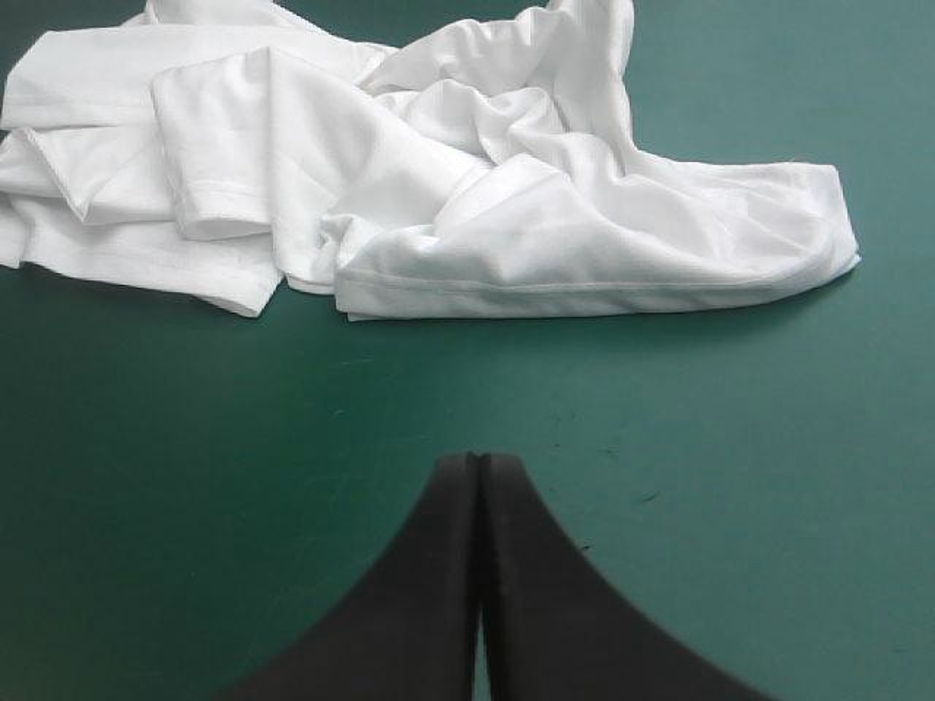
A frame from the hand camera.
Measured along the approach axis, the fingertips are short of the cloth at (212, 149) by 289 mm.
Relative to the end effector, the cloth falls on the left.
In the gripper frame, the vertical correction needed to align with the cloth is 20 mm up.
